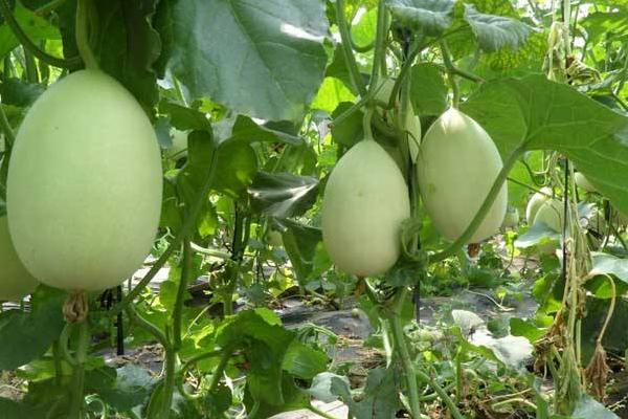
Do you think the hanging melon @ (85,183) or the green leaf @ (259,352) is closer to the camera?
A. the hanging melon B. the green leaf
A. the hanging melon
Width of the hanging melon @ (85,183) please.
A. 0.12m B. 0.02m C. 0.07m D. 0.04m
A. 0.12m
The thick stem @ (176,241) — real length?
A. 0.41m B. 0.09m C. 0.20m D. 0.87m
C. 0.20m
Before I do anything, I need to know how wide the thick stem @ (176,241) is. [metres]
0.01m.
